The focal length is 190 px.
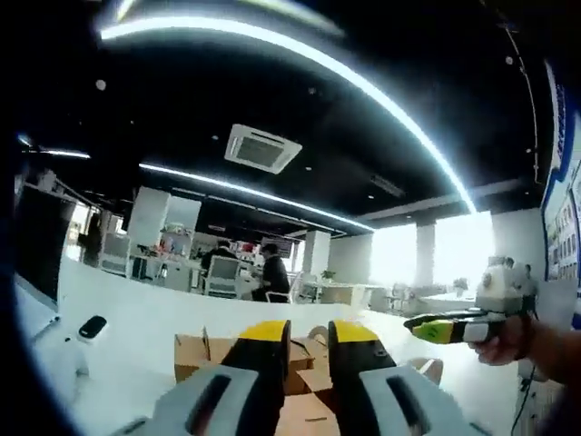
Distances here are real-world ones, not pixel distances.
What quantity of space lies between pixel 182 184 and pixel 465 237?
6.874 m

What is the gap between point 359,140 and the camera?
2.232 m

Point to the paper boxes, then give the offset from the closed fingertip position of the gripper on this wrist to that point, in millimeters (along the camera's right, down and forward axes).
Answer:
(299, 363), offset (-6, 139, 112)

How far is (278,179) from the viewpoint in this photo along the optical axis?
3447mm

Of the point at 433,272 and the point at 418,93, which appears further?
the point at 433,272

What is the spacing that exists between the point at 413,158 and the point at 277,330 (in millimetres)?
3036

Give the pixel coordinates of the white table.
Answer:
(136, 319)

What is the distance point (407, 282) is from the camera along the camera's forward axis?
4231 mm

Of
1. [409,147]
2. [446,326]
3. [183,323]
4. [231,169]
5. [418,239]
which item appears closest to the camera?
[446,326]

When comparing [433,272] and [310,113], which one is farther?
[433,272]

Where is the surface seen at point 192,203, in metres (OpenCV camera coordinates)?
(-2.383, -0.664, 3.505)

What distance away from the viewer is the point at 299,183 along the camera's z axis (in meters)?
3.552

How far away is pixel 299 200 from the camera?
427.1 cm

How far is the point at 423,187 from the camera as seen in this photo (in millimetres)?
3059

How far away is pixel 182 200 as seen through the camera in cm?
341.0

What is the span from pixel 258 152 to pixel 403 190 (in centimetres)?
272.8

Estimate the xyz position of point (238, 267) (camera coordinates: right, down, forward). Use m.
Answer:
(-0.926, 0.457, 2.527)

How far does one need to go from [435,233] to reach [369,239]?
6.603ft

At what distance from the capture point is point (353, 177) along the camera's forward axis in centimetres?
314.9
